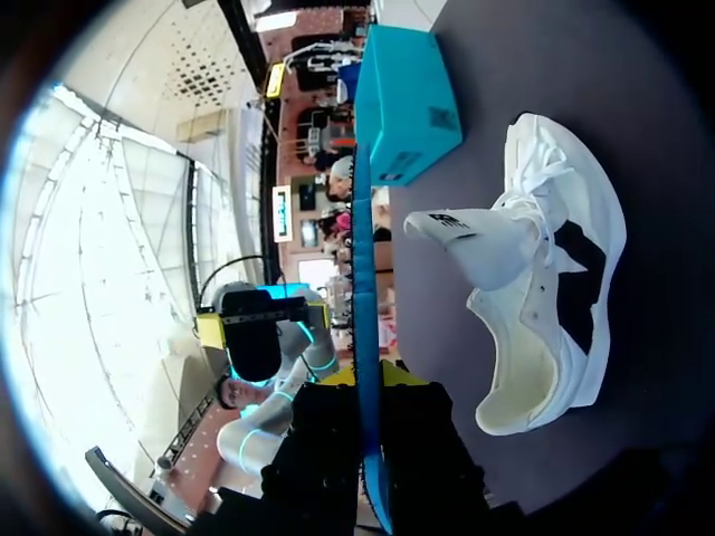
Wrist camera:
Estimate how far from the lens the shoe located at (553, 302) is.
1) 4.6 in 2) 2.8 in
1) 4.6 in
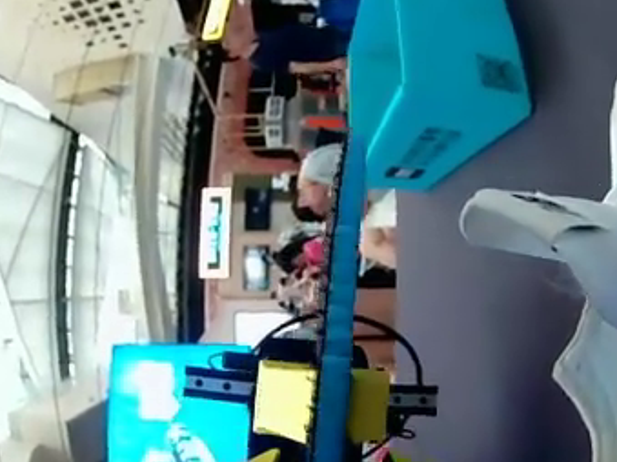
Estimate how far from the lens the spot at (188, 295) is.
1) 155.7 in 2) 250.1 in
2) 250.1 in
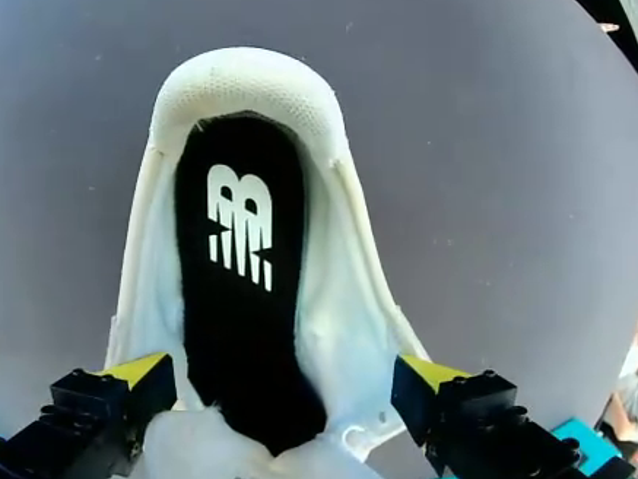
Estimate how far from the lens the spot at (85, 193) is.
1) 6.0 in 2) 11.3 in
1) 6.0 in
